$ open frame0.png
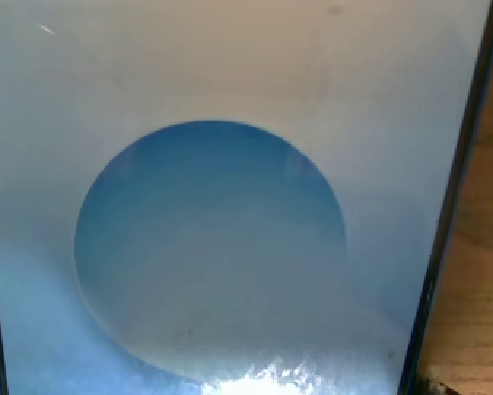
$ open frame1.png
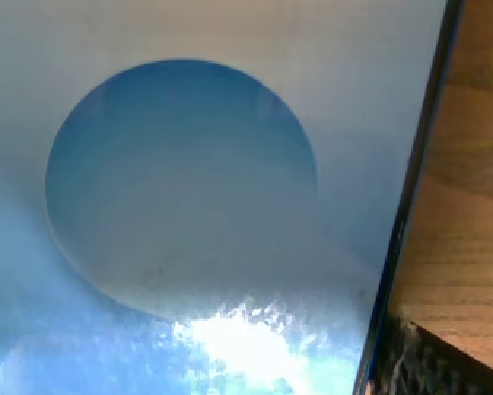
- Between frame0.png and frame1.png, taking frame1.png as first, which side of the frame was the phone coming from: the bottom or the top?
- the top
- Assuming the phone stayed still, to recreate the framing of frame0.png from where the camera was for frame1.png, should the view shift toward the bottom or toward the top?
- toward the top
